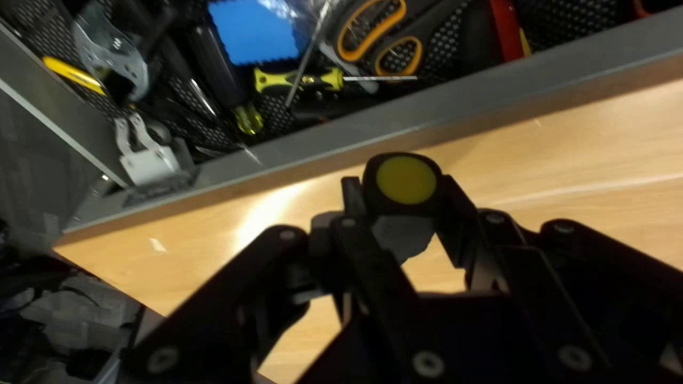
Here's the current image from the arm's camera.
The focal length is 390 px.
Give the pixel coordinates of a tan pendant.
I can't find the tan pendant in this picture.

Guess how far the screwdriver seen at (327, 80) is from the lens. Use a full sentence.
The scene depth at the screwdriver seen at (327, 80) is 37.5 centimeters.

